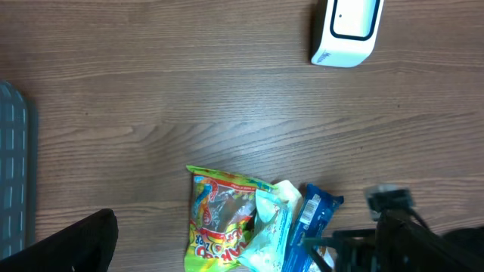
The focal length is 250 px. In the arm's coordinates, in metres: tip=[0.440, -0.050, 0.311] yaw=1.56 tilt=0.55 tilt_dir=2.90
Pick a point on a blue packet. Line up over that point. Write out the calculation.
Blue packet: at (320, 207)
Spot straight below the gripper: (216, 173)
Gap right in the picture ≈ 0.155 m
Gap up in the picture ≈ -0.048 m
Picture right, in the arm's axes = (cos(yaw), sin(yaw)) = (cos(1.56), sin(1.56)) = (0.011, 1.000)
Picture up, in the arm's axes = (-sin(yaw), cos(yaw)) = (-1.000, 0.011)
Move = gap right × picture right + gap up × picture up = 0.155 × (0.011, 1.000) + (-0.048) × (-1.000, 0.011) = (0.050, 0.154) m
Goal = tip + move = (0.440, -0.050) + (0.050, 0.154) = (0.490, 0.104) m
Length of the move = √(0.050² + 0.154²) = 0.162 m
Lined up before moving (within 0.02 m)? 0.162 ≥ 0.02, so no
